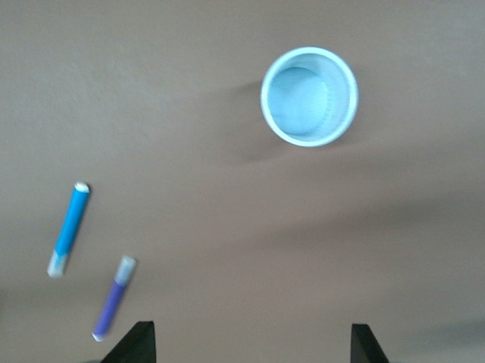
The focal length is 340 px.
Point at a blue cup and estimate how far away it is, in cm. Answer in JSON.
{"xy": [309, 96], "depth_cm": 40.2}
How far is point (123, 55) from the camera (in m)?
0.39
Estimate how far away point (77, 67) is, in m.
0.39
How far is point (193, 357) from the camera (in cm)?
49.7
